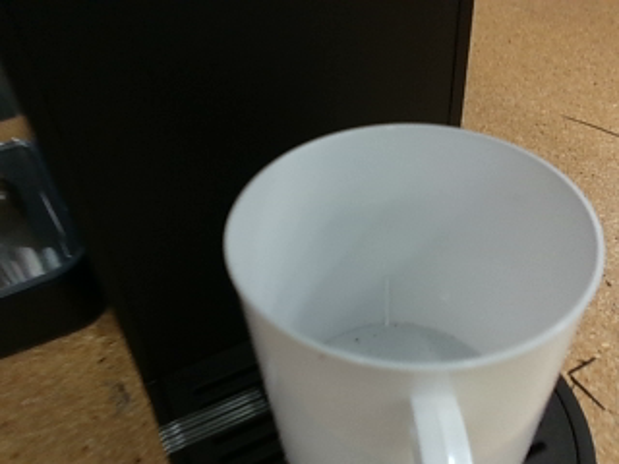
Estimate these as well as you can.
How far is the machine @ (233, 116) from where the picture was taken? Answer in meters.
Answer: approximately 0.148 m
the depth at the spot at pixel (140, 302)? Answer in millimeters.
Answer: approximately 170 mm
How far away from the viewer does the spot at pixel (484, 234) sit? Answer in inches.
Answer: approximately 5.9 in
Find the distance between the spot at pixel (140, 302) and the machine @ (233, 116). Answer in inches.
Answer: approximately 2.4 in
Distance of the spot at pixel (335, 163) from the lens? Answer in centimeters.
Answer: approximately 14.5 cm
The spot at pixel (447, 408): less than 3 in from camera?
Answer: no
